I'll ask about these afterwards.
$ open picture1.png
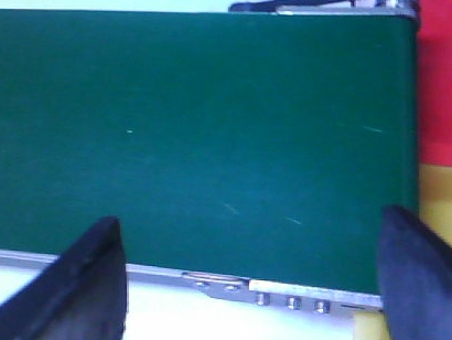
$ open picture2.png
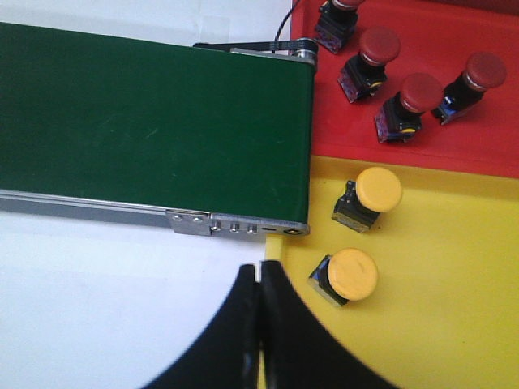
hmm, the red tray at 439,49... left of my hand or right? Right
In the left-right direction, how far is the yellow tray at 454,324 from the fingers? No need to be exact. 17 centimeters right
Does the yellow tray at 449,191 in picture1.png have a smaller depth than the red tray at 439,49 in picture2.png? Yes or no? Yes
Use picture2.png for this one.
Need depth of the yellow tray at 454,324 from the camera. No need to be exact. 36 centimeters
